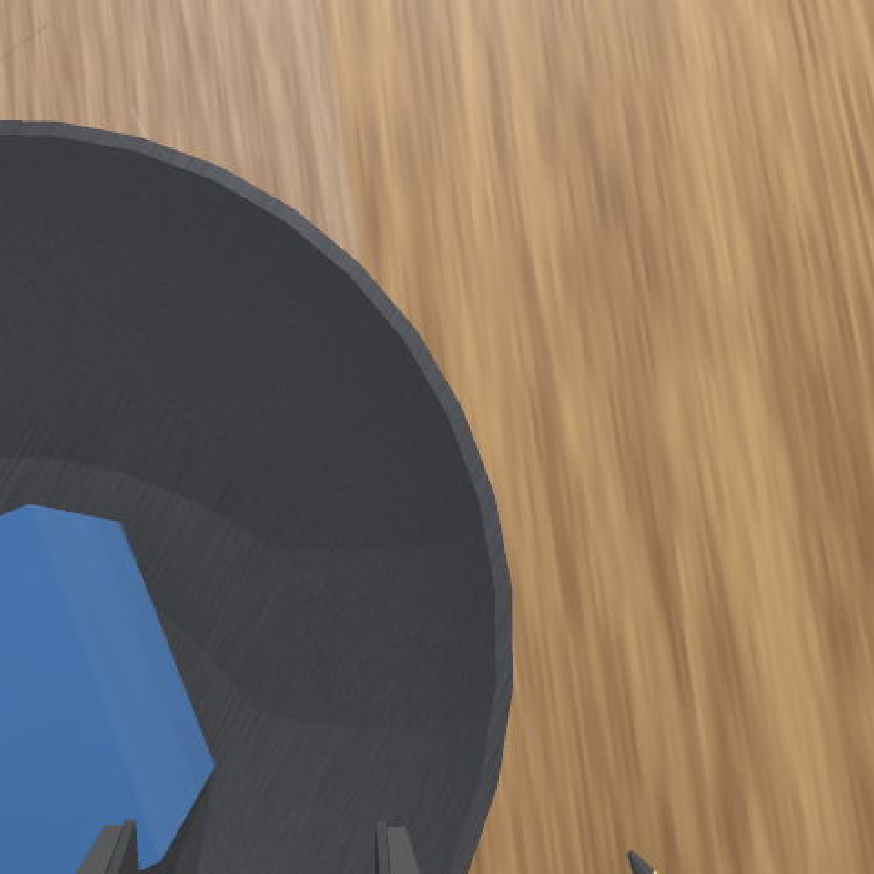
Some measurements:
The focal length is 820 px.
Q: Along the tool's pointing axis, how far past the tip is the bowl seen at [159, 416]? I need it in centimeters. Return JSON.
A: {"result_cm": 9.4}
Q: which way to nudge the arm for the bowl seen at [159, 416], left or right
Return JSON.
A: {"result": "left"}
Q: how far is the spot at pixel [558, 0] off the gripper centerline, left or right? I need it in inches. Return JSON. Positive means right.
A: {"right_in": 2.6}
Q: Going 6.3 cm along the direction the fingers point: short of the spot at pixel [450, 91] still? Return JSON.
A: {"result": true}
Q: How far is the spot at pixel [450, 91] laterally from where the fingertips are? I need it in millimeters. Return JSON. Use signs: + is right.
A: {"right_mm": 38}
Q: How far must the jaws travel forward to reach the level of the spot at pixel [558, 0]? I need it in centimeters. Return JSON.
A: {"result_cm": 14.6}
